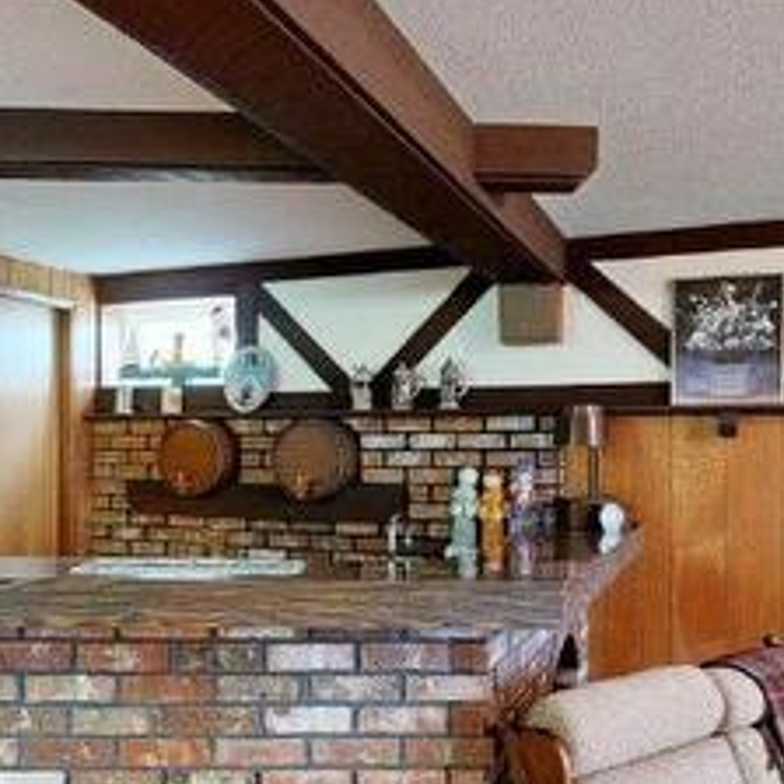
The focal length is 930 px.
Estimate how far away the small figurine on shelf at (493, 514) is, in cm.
297.1
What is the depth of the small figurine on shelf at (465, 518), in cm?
284.9
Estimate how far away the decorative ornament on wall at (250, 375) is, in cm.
437.9
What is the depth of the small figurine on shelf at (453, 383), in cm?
396.5
